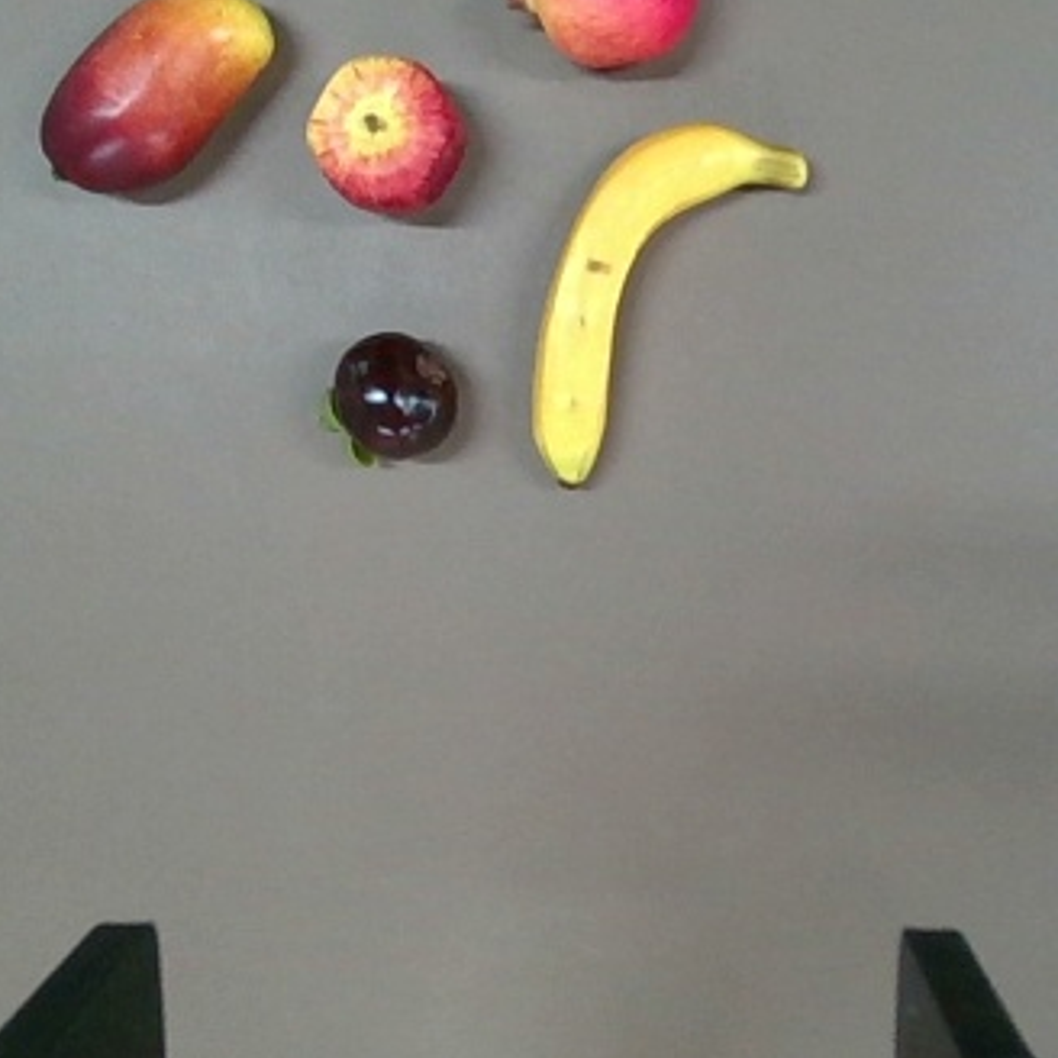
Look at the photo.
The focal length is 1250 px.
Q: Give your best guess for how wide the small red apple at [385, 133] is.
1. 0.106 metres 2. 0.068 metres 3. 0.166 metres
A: 2
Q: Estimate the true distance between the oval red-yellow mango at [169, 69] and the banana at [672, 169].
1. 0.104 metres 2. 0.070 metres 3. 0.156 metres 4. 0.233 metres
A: 4
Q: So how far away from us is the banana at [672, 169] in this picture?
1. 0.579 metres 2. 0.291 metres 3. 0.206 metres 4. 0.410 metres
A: 1
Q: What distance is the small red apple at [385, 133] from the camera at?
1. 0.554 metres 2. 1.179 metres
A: 1
